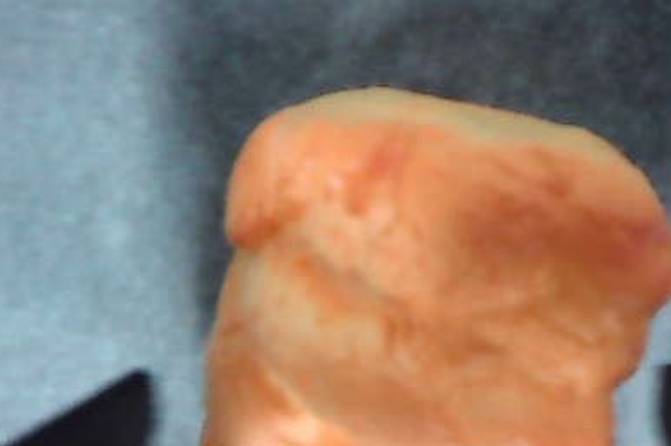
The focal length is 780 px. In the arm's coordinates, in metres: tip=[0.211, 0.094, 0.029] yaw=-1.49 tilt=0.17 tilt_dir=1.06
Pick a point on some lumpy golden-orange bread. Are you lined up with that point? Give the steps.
Lumpy golden-orange bread: at (452, 272)
Where the gripper would land: (409, 391)
Error right in the picture ≈ 0.009 m
Error up in the picture ≈ 0.032 m
Picture right, in the arm's axes = (cos(yaw), sin(yaw)) = (cos(-1.49), sin(-1.49)) = (0.081, -0.997)
Picture up, in the arm's axes = (-sin(yaw), cos(yaw)) = (0.997, 0.081)
Move = error right × picture right + error up × picture up = 0.009 × (0.081, -0.997) + 0.032 × (0.997, 0.081) = (0.033, -0.006) m
Target = tip + move = (0.211, 0.094) + (0.033, -0.006) = (0.244, 0.088) m
Distance to move = √(0.033² + (-0.006)²) = 0.034 m
Lined up (within 0.02 m)? 0.034 ≥ 0.02, so no
